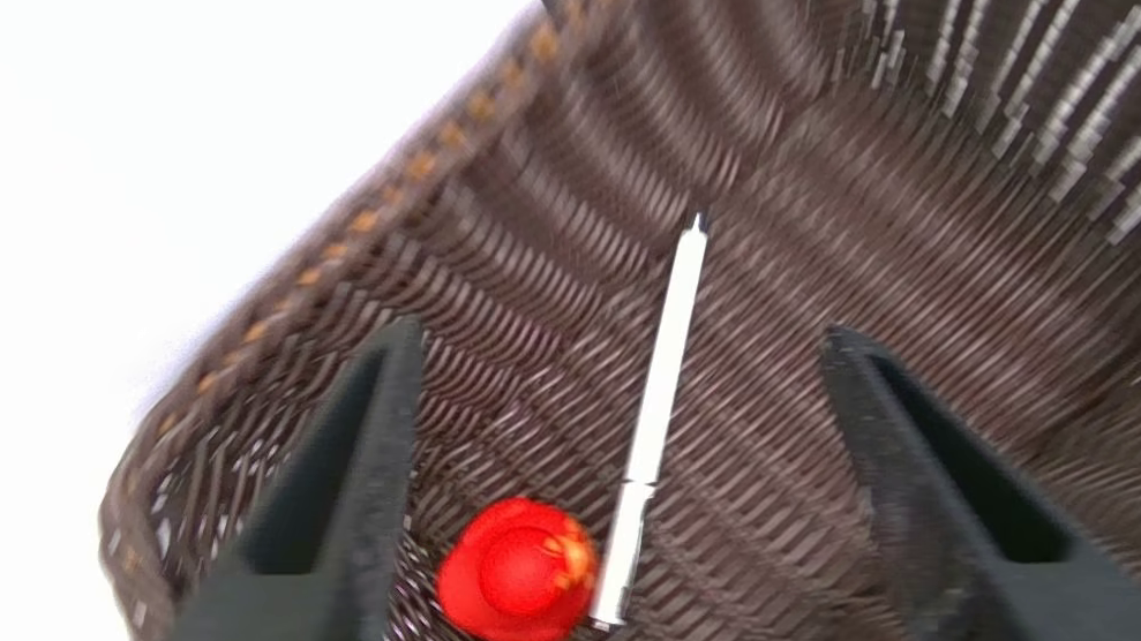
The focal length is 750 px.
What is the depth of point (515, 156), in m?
0.194
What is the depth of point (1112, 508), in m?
0.175
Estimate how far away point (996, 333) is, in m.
0.226
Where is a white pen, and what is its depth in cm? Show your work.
Position in the image: (653, 420)
Edges: (604, 627), (703, 212)
Apparent size = √((703 − 604)² + (627 − 212)²) = 427 px
True size ≈ 14.5 cm
Depth = focal length × true size / apparent size = 750 × 14.5 / 427 = 25.5 cm
